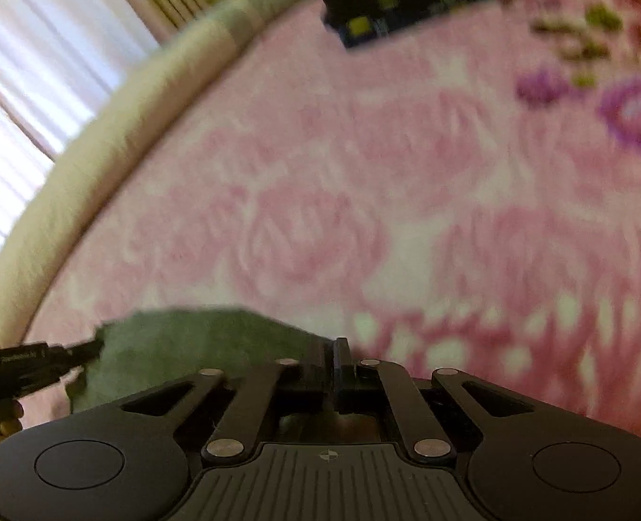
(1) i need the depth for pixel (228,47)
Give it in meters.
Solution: ~0.645m
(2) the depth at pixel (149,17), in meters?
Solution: ~1.430m
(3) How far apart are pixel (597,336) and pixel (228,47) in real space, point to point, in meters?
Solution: ~0.792m
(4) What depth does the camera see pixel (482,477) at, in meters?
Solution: ~0.045m
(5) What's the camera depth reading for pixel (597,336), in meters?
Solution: ~0.109m
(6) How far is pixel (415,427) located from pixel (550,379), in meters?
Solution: ~0.090m
